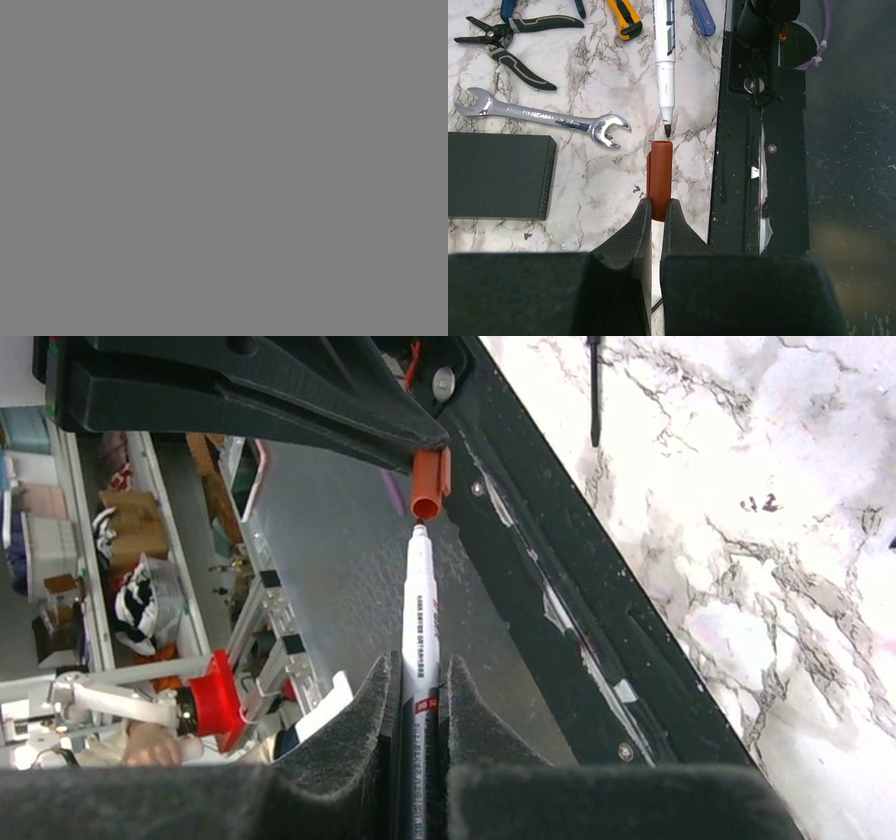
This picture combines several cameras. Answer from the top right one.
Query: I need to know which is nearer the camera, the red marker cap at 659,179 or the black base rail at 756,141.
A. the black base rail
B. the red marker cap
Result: B
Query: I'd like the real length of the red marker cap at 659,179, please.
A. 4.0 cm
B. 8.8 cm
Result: A
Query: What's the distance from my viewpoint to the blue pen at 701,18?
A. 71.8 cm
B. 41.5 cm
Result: B
